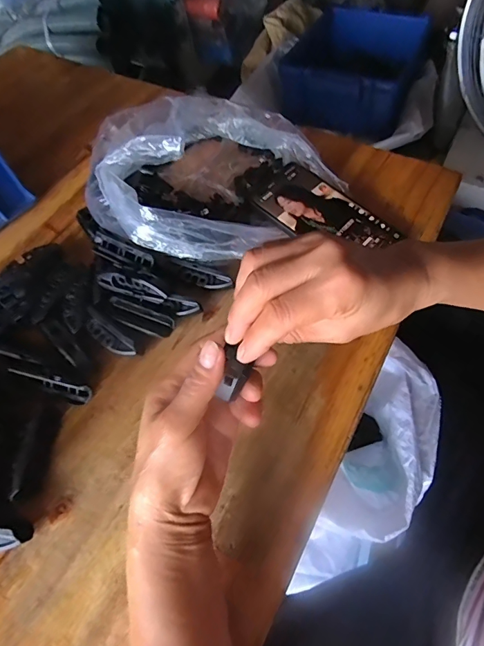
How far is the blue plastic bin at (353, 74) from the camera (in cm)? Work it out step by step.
Opposite edges: (277, 65), (422, 64)
Real span ≈ 33.9 cm
Span in pixels = √((422 − 277)² + (65 − 64)²) = 145 px
Focal length ≈ 420 px
Distance from the camera = focal length × real span ÷ span in pixels = 420 × 33.9 ÷ 145 = 98.2 cm
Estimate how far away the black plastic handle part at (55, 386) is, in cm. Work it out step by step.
Opposite edges: (7, 369), (91, 398)
Real span ≈ 7.3 cm
Span in pixels = √((91 − 7)² + (398 − 369)²) = 89 px
Distance from the camera = focal length × real span ÷ span in pixels = 420 × 7.3 ÷ 89 = 34.4 cm
